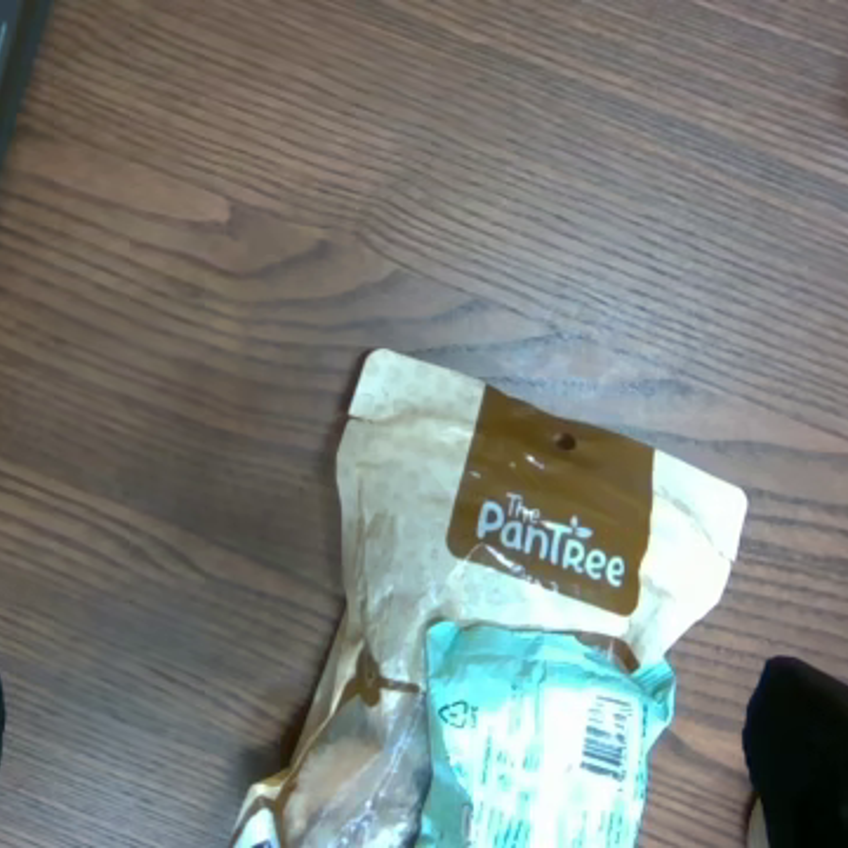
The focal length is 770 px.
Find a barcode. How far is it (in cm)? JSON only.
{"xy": [604, 752], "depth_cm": 23.5}
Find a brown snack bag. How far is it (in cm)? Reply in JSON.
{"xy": [526, 526], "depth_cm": 25.7}
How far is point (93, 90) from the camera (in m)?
0.29
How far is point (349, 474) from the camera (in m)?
0.27
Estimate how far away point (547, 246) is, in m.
0.29
